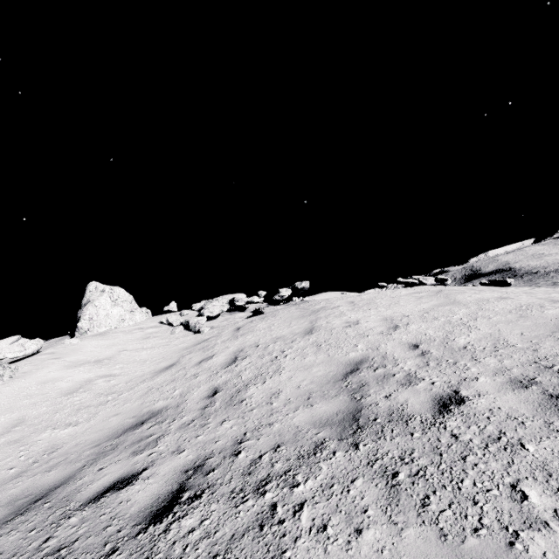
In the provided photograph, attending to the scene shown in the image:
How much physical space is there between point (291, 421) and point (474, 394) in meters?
2.34

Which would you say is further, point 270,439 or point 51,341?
point 51,341

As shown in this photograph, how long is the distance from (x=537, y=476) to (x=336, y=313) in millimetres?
6733

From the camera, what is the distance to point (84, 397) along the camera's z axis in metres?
6.79

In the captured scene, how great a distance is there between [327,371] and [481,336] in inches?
118

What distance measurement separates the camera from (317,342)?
6.81 m

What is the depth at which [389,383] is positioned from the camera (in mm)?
4281

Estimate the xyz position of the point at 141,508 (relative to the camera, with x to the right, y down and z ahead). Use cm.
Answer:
(-140, 234, 285)

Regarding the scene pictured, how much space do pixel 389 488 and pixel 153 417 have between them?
15.0 feet

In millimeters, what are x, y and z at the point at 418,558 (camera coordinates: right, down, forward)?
(848, 1699, 1702)

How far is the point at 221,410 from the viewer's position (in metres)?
4.96

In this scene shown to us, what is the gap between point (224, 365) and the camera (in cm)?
689

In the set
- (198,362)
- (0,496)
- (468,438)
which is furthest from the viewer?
(198,362)

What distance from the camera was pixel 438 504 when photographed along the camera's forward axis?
80.0 inches

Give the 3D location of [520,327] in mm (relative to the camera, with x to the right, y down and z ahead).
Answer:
(4591, 908, 5332)

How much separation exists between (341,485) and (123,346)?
10180 mm

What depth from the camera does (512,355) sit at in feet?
13.9

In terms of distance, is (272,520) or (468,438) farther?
(468,438)

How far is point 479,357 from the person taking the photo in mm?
4469

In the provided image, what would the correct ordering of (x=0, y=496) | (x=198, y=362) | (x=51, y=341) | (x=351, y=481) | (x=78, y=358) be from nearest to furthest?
(x=351, y=481) < (x=0, y=496) < (x=198, y=362) < (x=78, y=358) < (x=51, y=341)

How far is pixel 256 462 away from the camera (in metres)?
3.14

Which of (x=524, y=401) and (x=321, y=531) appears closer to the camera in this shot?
(x=321, y=531)

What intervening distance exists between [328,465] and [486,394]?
2116 mm
